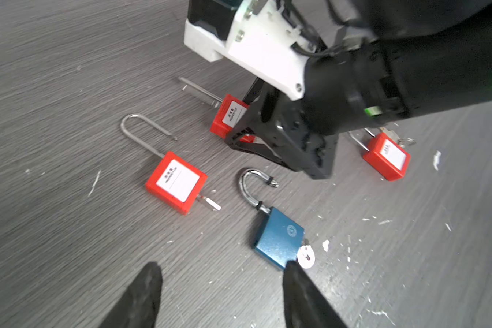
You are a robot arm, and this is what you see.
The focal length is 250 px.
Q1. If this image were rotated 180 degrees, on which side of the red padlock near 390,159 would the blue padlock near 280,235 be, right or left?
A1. right

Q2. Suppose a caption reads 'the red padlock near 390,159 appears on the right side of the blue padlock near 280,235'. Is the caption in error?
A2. no

